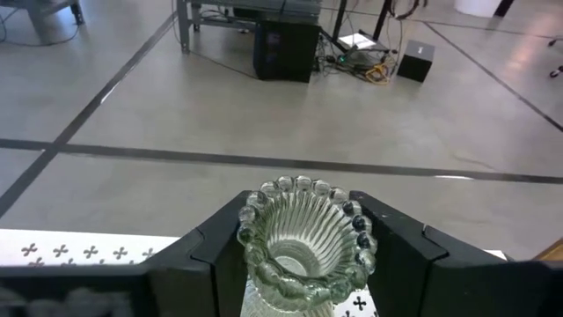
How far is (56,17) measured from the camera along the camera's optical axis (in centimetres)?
286.1

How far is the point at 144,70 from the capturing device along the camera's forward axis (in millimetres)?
2296

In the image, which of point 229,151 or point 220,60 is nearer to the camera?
point 229,151

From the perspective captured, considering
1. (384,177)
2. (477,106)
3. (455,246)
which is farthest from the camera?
(477,106)

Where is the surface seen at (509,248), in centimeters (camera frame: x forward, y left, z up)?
(140.8, -115.2, -45.4)

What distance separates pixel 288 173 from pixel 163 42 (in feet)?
6.63

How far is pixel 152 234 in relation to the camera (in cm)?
123.5

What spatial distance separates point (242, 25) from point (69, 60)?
145.1 centimetres

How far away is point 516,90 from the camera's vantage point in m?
2.90

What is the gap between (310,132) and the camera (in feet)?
6.38

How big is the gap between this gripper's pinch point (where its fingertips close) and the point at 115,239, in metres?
0.13

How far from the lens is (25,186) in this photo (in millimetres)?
1346

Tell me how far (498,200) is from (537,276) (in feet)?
6.77

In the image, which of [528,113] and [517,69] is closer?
[528,113]

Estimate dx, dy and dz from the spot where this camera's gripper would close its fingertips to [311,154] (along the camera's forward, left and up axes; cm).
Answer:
(166.3, -18.6, 4.2)

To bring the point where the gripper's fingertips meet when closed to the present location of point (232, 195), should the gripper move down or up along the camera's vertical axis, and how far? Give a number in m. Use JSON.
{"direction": "down", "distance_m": 0.173}

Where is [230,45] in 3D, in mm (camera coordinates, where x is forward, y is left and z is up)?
(2842, 505, 1133)

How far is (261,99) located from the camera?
218.1 centimetres

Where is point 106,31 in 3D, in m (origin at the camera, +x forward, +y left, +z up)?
(2.783, 1.727, 1.257)

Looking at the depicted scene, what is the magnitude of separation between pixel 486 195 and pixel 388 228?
2.02 m

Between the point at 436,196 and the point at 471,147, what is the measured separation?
69.9cm

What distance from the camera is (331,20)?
3182mm

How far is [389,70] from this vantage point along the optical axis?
2810 millimetres

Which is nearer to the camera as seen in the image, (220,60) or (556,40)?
(220,60)

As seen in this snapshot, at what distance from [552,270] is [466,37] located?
5.07 m

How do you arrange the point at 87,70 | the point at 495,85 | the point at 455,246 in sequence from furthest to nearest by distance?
the point at 495,85
the point at 87,70
the point at 455,246

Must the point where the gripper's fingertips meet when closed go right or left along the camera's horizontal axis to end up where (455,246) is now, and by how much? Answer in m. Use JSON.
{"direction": "right", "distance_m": 0.029}
